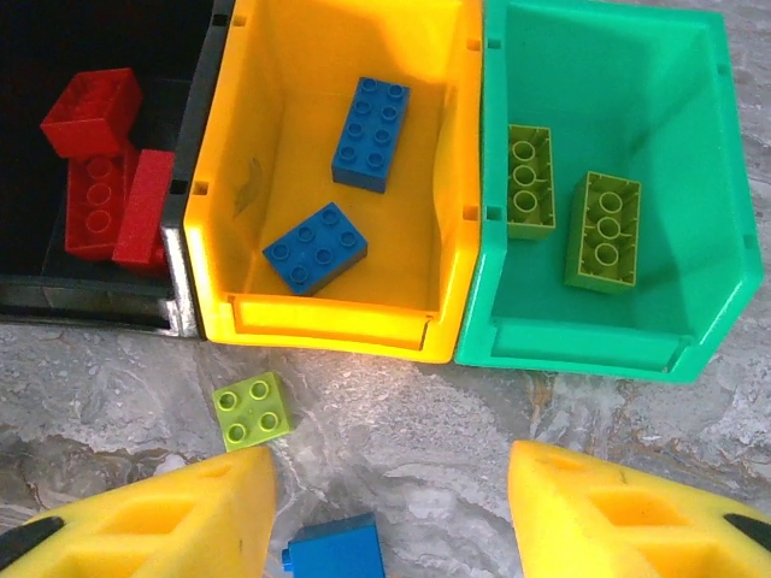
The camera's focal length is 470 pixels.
Prompt: Lateral offset direction of the black container at 170,41 relative to the TCP: left or right?
Response: left

Prompt: How much further along its pointing direction must the tool tip go to reach the level of the black container at 170,41?
Response: 237 millimetres

Prompt: Aligning with the yellow bin at 295,59. Lateral correction? Vertical correction?
Response: left by 53 millimetres, then up by 77 millimetres

Prompt: What's the vertical misalignment between the gripper heading and the black container at 170,41, seen in the wrist cam?
Response: up by 87 millimetres

Prompt: Moving forward 400 millimetres along where it's aimed, does the hand stay short of the yellow bin at 295,59? Yes or no?
Response: no

